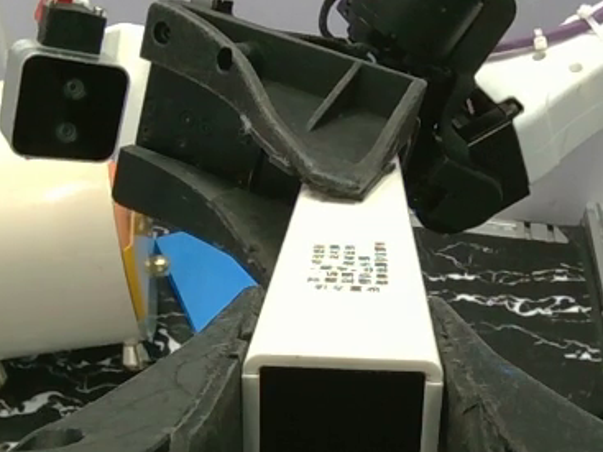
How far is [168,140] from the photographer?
0.27m

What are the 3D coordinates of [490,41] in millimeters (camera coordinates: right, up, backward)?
(89, 86, -325)

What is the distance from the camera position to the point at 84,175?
0.54 meters

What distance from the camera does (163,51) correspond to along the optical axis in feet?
0.82

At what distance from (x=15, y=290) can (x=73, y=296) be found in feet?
0.14

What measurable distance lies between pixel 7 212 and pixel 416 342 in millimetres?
494

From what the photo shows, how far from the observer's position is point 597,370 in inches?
26.66

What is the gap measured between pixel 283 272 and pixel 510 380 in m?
0.05

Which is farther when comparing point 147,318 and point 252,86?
point 147,318

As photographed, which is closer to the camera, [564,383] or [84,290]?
[84,290]

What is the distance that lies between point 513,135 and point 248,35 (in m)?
0.16

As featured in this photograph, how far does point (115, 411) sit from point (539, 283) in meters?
0.76

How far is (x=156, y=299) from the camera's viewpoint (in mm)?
725

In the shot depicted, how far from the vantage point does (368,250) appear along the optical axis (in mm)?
144

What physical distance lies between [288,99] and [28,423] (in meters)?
0.52

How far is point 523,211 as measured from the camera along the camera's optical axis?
0.91m

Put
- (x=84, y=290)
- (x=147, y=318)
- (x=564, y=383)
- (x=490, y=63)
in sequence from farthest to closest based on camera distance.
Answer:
(x=564, y=383), (x=147, y=318), (x=84, y=290), (x=490, y=63)

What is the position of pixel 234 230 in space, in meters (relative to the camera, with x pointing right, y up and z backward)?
(-0.020, -0.001, -0.215)

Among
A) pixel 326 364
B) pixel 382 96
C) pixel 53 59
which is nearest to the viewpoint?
pixel 326 364

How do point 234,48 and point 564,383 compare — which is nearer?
point 234,48

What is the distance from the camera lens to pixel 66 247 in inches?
21.69

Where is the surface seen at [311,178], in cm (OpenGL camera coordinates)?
(0.3, 1.2, -17.9)

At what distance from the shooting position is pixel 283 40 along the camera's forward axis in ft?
0.81
